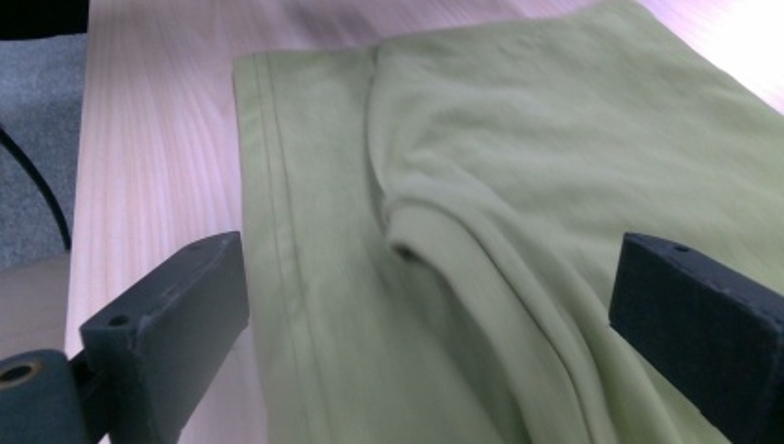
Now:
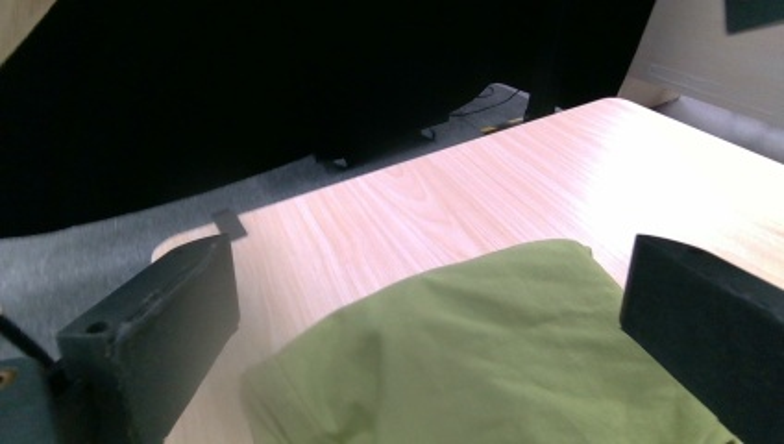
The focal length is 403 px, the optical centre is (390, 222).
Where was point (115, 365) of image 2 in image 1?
on the gripper
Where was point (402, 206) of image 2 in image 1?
out of view
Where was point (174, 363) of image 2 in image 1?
on the gripper
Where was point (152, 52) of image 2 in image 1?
out of view
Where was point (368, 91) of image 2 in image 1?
out of view
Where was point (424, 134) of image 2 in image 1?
out of view
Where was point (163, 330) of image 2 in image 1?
on the gripper
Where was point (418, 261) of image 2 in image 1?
out of view
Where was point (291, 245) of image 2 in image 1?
out of view
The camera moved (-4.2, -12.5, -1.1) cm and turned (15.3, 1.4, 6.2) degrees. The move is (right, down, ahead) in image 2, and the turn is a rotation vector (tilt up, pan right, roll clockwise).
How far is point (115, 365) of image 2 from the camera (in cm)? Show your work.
In image 1: it moves with the camera, so can't triangulate
Depth by eye: about 5.5 cm
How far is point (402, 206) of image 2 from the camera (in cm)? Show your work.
In image 1: out of view, so can't triangulate
Depth by eye: about 39.1 cm
